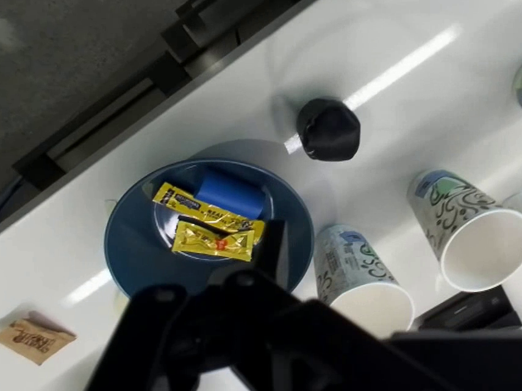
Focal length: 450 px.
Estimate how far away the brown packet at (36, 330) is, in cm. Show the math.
Actual span ≈ 4.6 cm
Edges: (23, 356), (44, 317)
Span in the image = sqrt((44 - 23)^2 + (356 - 317)^2) = 44 px
Distance = focal length * actual span / span in the image = 450 * 4.6 / 44 = 47.0 cm
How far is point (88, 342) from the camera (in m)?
0.490
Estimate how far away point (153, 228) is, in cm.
43.2
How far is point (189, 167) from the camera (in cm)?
40.9
